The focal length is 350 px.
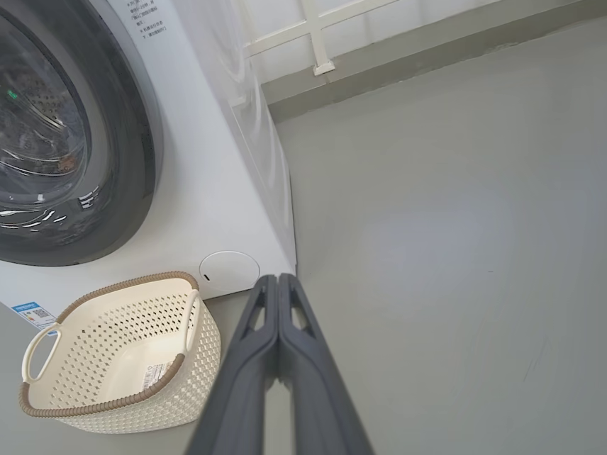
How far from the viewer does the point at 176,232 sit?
0.515 metres

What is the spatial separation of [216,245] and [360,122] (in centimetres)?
64.6

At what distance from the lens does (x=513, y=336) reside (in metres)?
0.451

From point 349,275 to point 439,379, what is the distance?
21.1 centimetres

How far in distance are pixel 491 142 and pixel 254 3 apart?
29.91 inches

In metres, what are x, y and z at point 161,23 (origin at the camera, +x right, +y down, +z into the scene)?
(-0.143, -0.207, 0.335)

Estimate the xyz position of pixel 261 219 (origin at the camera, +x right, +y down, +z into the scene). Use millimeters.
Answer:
(-63, -11, 507)

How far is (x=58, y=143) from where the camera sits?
436mm

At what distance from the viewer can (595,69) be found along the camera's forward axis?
0.853 meters

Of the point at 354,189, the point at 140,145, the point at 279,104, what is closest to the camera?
the point at 140,145

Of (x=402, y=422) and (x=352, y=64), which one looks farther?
(x=352, y=64)

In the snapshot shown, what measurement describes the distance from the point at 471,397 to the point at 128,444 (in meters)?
0.464

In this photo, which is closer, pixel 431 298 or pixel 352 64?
pixel 431 298

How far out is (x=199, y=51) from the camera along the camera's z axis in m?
0.369

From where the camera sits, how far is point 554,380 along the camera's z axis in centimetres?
40.2

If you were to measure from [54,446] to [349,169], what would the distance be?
77.9 cm

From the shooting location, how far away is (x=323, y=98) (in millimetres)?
1145

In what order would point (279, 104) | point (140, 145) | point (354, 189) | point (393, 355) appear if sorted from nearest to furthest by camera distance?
point (140, 145) < point (393, 355) < point (354, 189) < point (279, 104)

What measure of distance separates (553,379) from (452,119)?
64.5cm

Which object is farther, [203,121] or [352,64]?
[352,64]

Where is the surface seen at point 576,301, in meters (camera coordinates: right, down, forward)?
(0.336, 0.092, 0.462)

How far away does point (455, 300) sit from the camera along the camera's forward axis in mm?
511

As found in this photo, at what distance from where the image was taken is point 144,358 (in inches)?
23.31
